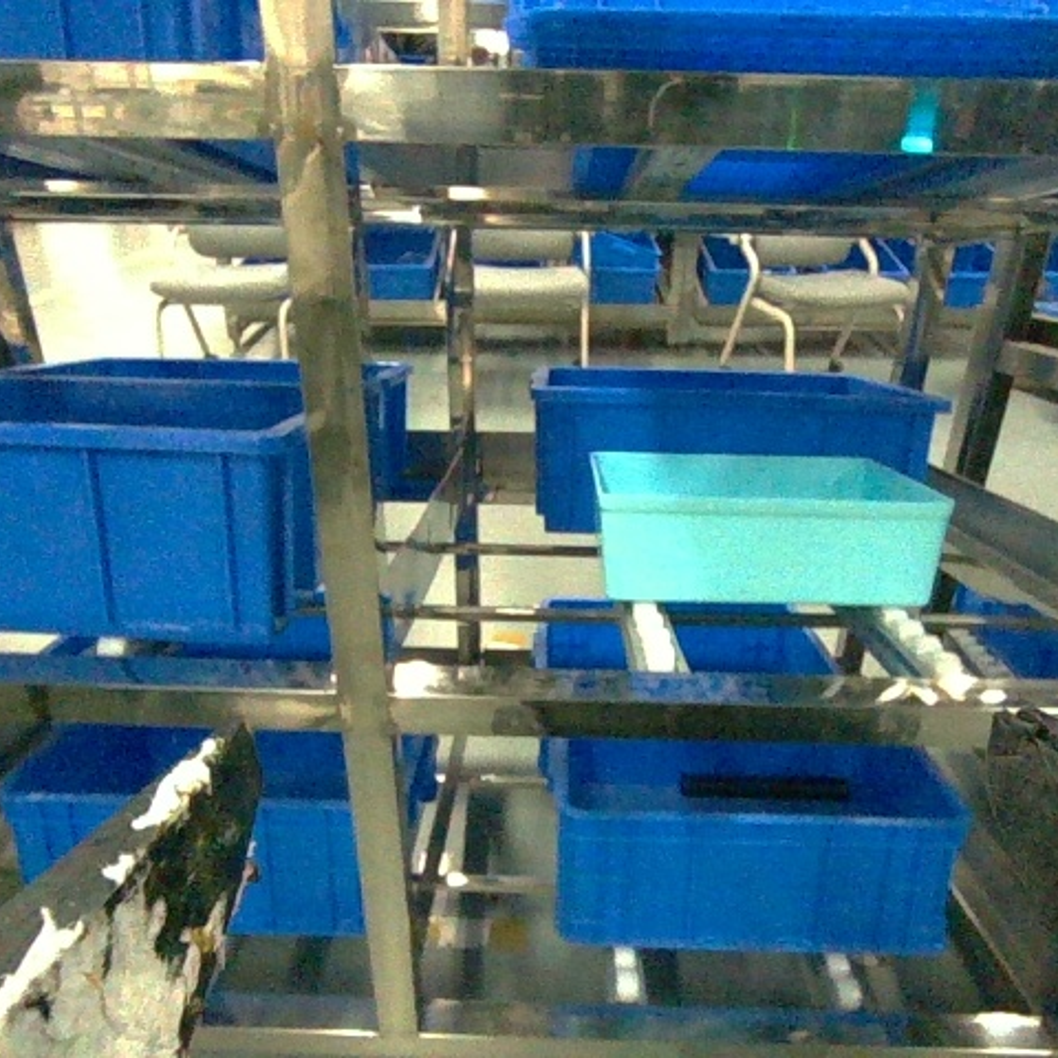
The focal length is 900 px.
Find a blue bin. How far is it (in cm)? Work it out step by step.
Position in the image: (607, 408)
Edges: (536, 450), (926, 450)
Apparent span = 926 − 536 = 390 px
Real span ≈ 45.6 cm
Distance from the camera = focal length × real span / apparent span = 900 × 45.6 / 390 = 105.2 cm
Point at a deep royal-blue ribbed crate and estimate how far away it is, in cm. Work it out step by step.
Position in the image: (664, 869)
Edges: (558, 841), (955, 852)
Apparent span = √((955 − 558)² + (852 − 841)²) = 397 px
Real span ≈ 41.0 cm
Distance from the camera = focal length × real span / apparent span = 900 × 41.0 / 397 = 92.9 cm
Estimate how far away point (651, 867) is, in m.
0.936
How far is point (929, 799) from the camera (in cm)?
100.9
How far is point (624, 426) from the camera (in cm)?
104.1
